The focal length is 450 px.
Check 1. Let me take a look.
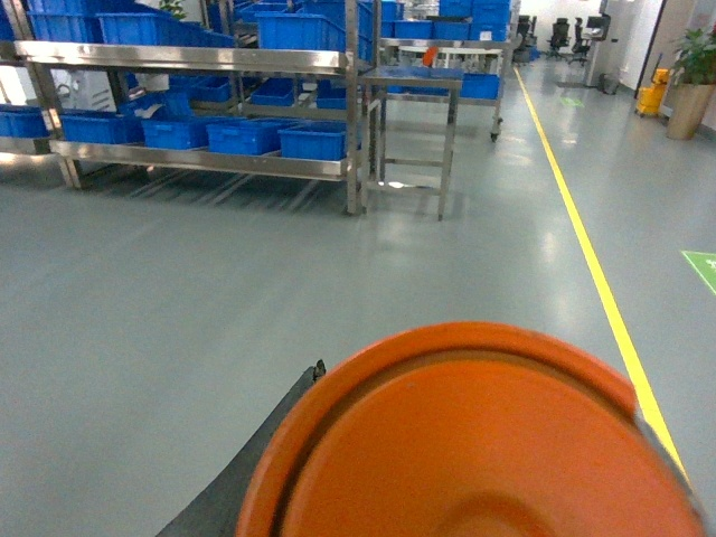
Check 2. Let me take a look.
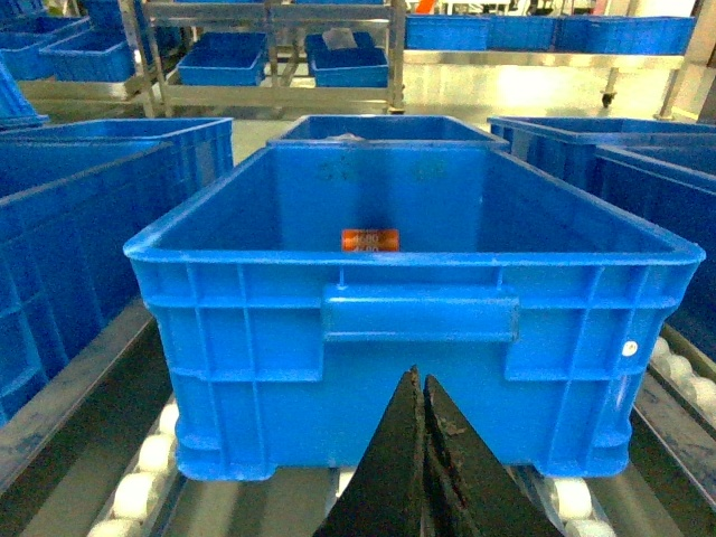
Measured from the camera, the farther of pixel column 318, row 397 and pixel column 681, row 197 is pixel column 681, row 197.
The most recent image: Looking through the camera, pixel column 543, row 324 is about 256 mm away.
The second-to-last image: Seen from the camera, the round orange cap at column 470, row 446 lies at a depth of 89 mm.
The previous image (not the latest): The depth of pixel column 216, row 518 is 80 mm.
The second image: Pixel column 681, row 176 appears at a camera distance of 465 mm.
